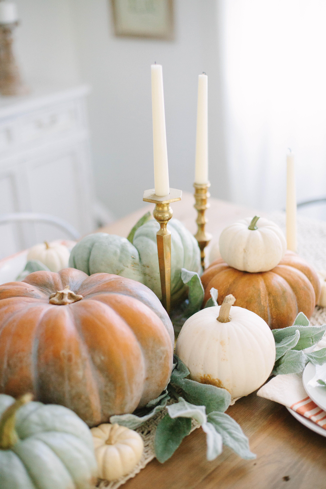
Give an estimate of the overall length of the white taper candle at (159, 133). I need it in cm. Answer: 21.3
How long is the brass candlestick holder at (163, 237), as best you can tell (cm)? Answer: 21.1
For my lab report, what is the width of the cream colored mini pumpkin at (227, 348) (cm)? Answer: 15.6
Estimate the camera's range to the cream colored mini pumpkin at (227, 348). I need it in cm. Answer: 105.3
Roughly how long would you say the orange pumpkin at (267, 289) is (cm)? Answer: 21.2
